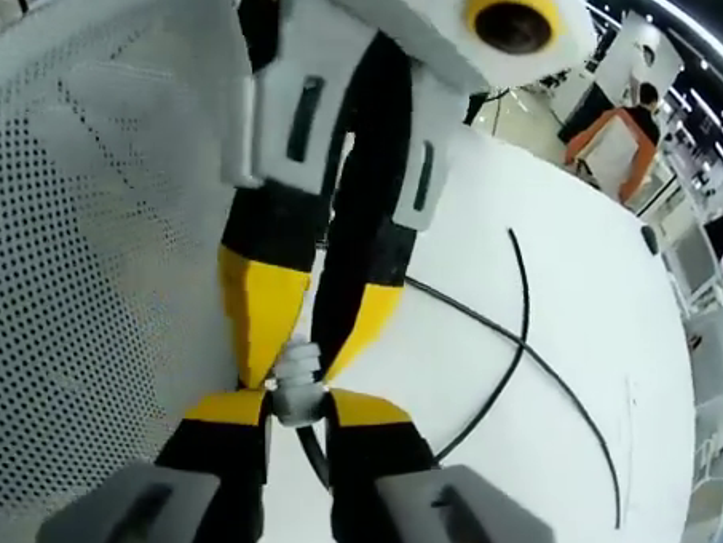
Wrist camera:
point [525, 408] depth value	31.3 centimeters
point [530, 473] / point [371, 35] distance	39.0 centimeters
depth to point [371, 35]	8.5 centimeters
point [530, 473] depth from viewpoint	27.8 centimeters
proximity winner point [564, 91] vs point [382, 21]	point [382, 21]
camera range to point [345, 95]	8.8 centimeters
